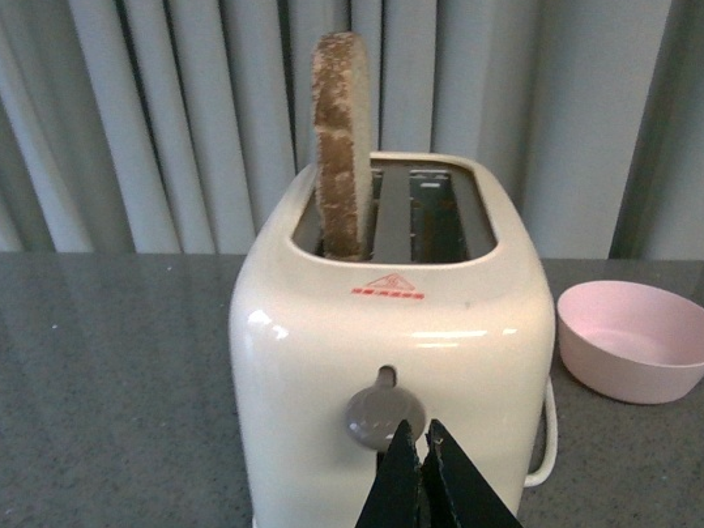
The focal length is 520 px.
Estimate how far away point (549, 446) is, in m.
0.333
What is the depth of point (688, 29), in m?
0.477
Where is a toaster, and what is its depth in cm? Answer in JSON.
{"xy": [447, 309], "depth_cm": 17.1}
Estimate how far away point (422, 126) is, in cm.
49.4
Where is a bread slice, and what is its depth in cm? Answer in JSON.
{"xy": [340, 58], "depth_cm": 21.6}
